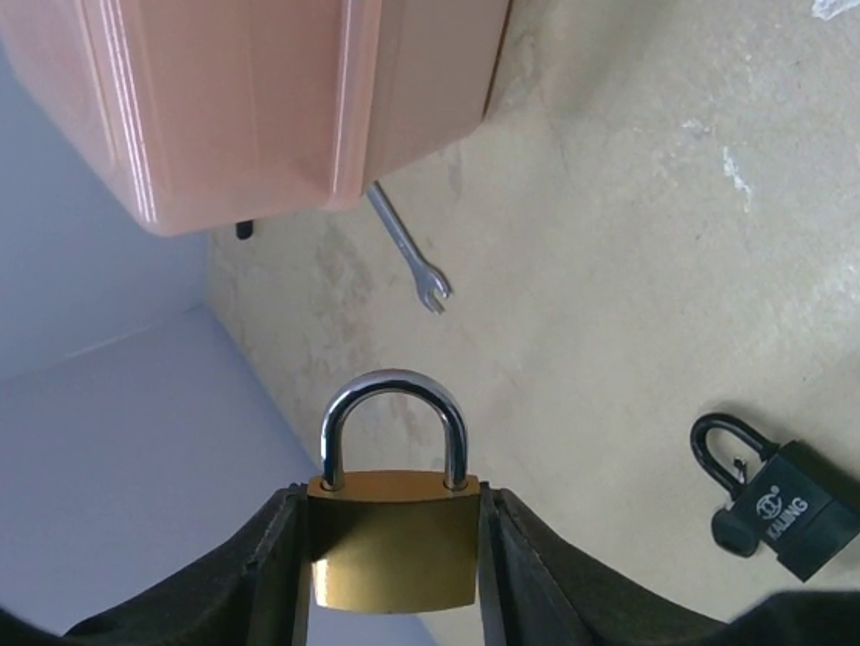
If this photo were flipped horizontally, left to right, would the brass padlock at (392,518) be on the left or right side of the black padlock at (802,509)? right
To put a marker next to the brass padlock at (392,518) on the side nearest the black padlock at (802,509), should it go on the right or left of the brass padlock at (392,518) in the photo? right
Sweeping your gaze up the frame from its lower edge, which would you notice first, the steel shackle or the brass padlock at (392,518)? the brass padlock
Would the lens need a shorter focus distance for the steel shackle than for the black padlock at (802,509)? yes
